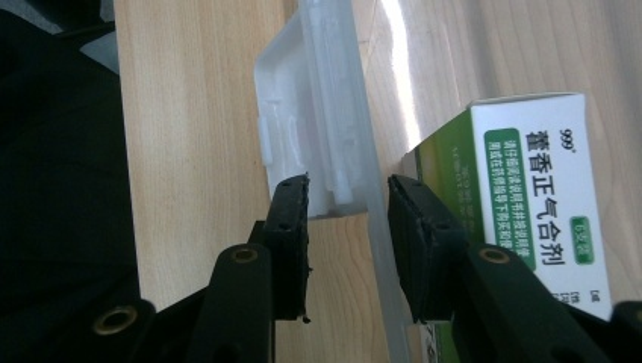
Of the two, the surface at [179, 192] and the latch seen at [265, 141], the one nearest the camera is the latch seen at [265, 141].
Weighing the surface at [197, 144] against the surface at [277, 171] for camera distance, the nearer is the surface at [277, 171].
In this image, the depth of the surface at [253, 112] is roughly 18.9 centimetres.
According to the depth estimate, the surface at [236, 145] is 18.8 centimetres from the camera.
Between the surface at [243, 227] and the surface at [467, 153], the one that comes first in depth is the surface at [467, 153].
